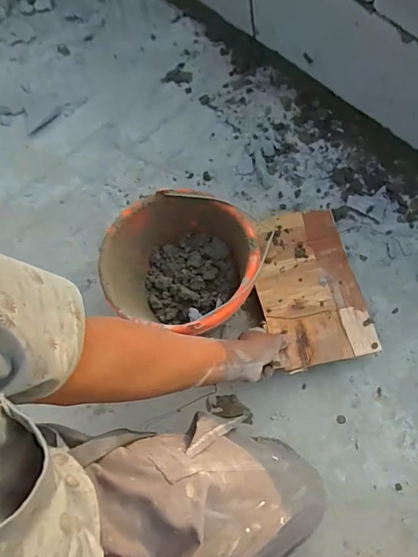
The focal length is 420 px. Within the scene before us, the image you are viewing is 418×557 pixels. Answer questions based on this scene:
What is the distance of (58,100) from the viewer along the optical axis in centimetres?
103.3

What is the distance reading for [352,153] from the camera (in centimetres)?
88.1

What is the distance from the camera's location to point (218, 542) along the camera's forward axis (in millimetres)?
476

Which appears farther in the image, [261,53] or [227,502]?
[261,53]

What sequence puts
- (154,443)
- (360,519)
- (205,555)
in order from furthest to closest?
(360,519)
(154,443)
(205,555)

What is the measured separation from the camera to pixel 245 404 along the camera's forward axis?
725 millimetres

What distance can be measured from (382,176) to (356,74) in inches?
7.69

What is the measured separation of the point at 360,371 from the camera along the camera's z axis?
0.71 meters

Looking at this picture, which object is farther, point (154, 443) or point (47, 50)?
point (47, 50)

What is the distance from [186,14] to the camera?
3.485ft

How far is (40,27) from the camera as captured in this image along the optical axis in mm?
1103

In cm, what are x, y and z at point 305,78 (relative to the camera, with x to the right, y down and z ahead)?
(21.5, -41.7, 94.2)

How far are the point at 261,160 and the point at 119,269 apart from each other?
0.39 metres

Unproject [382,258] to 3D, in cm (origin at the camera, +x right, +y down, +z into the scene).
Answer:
(33.9, -3.6, 78.6)

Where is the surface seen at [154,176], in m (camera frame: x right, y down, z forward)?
(-0.100, -0.202, 0.937)

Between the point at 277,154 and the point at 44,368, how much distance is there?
2.393ft

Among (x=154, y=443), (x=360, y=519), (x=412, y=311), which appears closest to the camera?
(x=154, y=443)

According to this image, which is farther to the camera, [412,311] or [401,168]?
[401,168]

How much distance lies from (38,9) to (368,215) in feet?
2.89

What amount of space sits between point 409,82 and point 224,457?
0.70m

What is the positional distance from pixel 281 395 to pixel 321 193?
1.362ft

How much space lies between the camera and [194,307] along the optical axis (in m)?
0.76

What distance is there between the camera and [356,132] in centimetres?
90.0
